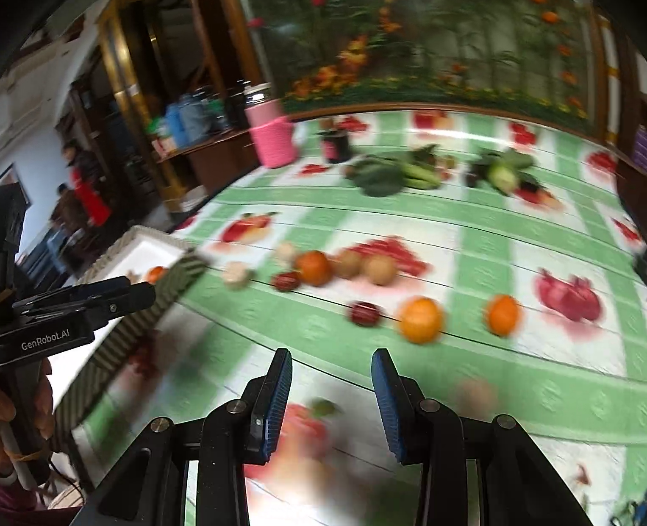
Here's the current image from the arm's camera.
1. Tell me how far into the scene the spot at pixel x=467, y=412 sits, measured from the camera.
I'd estimate 127 mm.
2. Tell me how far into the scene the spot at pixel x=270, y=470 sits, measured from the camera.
I'd estimate 124 mm.
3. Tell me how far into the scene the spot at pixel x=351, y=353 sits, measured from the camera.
I'd estimate 181 mm.
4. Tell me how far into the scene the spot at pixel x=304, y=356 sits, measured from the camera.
I'd estimate 187 mm.
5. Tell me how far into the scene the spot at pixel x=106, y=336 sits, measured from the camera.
I'd estimate 185 mm.
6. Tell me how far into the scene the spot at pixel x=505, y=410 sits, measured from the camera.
I'd estimate 119 mm.
